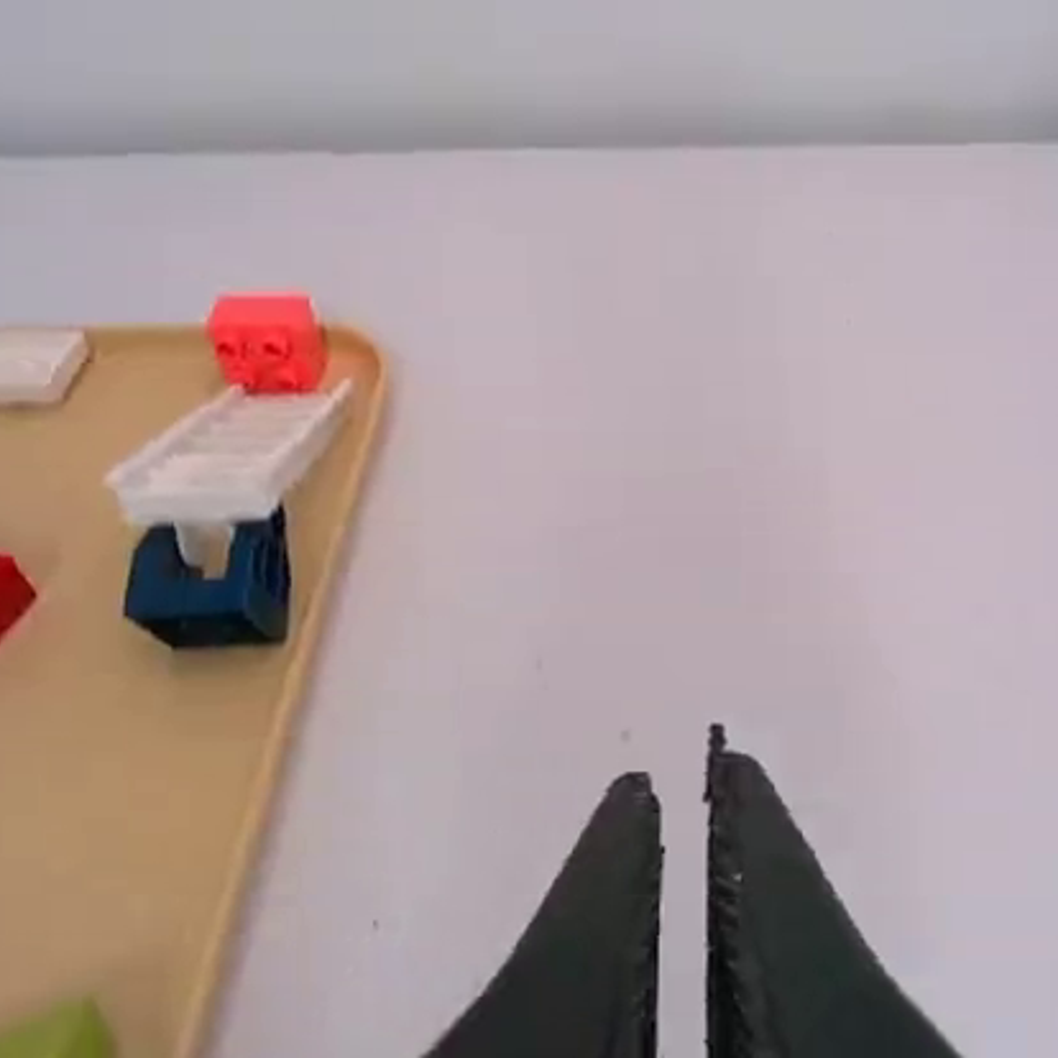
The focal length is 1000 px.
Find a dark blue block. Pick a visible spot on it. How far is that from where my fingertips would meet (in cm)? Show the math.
Where the fingertips would meet: at (686, 816), depth ≈ 9.5 cm
Dark blue block: at (210, 586), depth ≈ 26.3 cm
Forward = object depth - fingertip depth = 26.3 - 9.5 = 16.8 cm
Right of the fingertips ≈ -12.5 cm
Down from the fingertips ≈ 0.1 cm
Straight-line distance = √(forward² + right² + down²) = √(16.8² + (-12.5)² + 0.1²) = 20.9 cm
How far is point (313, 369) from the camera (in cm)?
36.6
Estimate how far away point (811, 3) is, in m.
0.501
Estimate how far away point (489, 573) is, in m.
0.309
